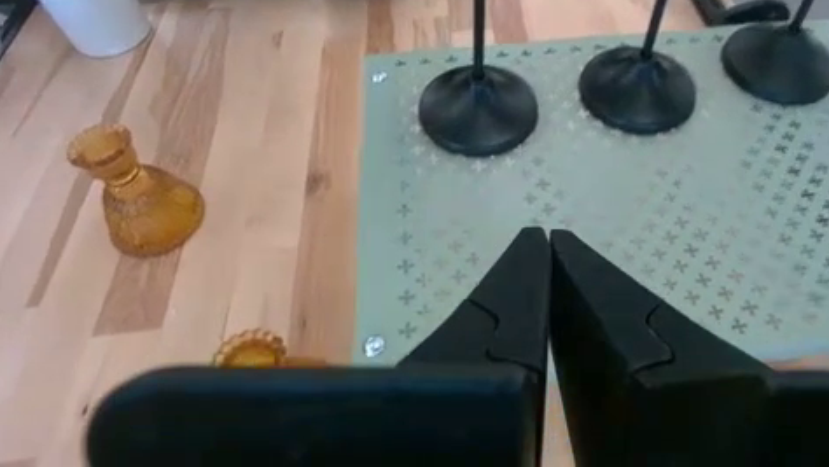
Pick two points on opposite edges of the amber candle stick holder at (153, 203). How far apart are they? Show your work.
True span ~ 10.1 cm
Opposite edges: (70, 142), (182, 240)
Span in pixels = sqrt((182 - 70)**2 + (240 - 142)**2) = 149 px
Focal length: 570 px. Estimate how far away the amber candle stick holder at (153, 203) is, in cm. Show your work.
Depth = focal length * true span / span in pixels = 570 * 10.1 / 149 = 38.6 cm
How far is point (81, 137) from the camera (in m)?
0.38
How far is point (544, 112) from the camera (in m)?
0.33
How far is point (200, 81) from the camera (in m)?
0.55
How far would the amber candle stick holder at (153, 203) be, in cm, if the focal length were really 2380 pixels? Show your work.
Depth = focal length * true span / span in pixels = 2380 * 10.1 / 149 = 161.3 cm
